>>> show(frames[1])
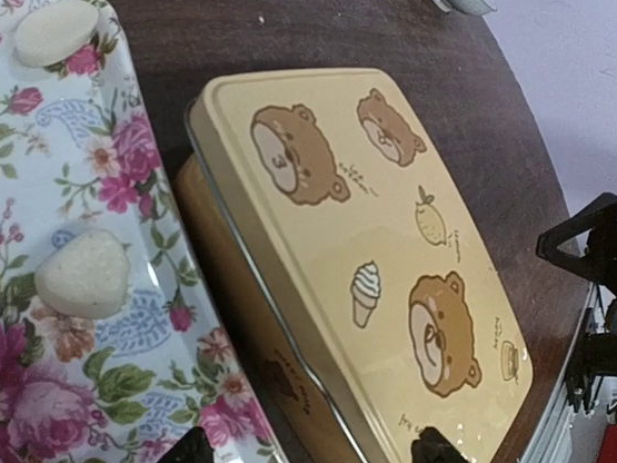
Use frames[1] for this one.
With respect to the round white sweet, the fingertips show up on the right side of the frame.
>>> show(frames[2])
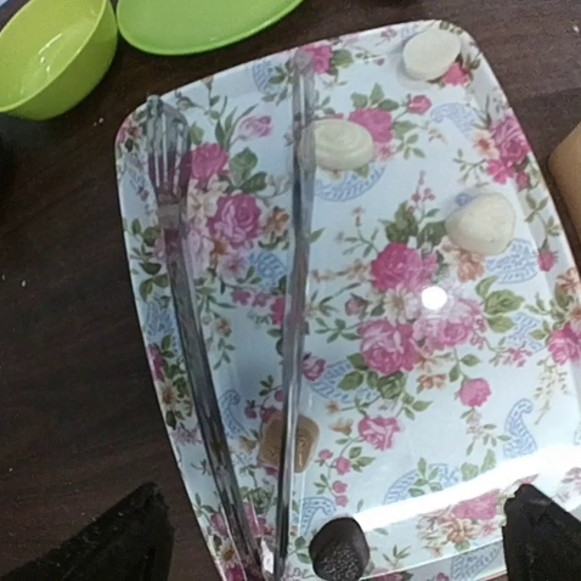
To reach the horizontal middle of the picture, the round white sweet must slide left.
